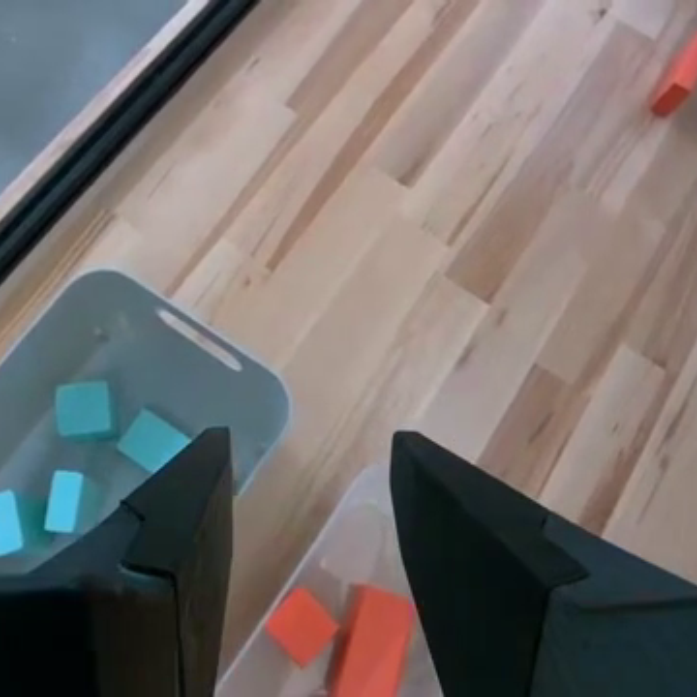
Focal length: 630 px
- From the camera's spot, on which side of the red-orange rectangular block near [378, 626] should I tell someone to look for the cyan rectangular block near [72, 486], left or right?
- left
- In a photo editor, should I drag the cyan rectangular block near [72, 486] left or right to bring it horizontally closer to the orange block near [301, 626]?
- right
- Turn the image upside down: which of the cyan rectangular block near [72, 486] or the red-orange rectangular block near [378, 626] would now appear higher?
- the red-orange rectangular block
